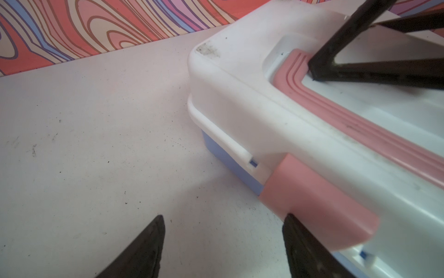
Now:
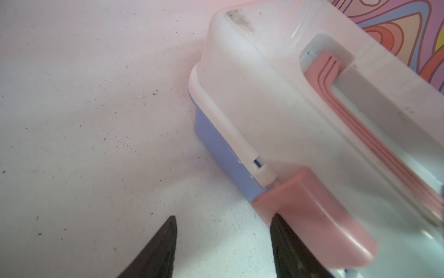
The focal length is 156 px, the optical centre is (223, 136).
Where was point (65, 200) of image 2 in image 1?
[140, 182]
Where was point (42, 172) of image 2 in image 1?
[128, 162]
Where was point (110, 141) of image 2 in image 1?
[168, 141]
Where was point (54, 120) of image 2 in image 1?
[135, 128]
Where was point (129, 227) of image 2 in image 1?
[181, 206]
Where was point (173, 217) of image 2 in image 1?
on the gripper
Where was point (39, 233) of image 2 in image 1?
[126, 202]
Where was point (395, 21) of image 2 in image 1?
out of view
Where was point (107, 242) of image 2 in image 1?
[166, 214]
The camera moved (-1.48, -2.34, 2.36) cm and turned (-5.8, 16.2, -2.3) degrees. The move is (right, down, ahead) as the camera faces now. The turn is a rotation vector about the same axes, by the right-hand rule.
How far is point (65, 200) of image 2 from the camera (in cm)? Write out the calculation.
Match in image 1: (140, 182)
Lens distortion: small
Without the rotation = (140, 182) rotated by (5.8, -16.2, 2.3) degrees = (73, 169)
Parallax in y = 169 - 200 = -31 px
Pixels from centre = 169 - 136 = 33 px
Depth = (focal length * move down - pixels from centre * move ahead) / parallax = (156 * (-2.34) - 33 * 2.36) / (-31) = (-365.04 - 77.88) / (-31) = -442.92 / (-31) = 14.3 cm
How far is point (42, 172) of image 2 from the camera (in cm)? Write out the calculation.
Match in image 1: (128, 162)
Lens distortion: small
Without the rotation = (128, 162) rotated by (5.8, -16.2, 2.3) degrees = (53, 145)
Parallax in y = 145 - 172 = -27 px
Pixels from centre = 145 - 136 = 9 px
Depth = (focal length * move down - pixels from centre * move ahead) / parallax = (156 * (-2.34) - 9 * 2.36) / (-27) = (-365.04 - 21.24) / (-27) = -386.28 / (-27) = 14.3 cm
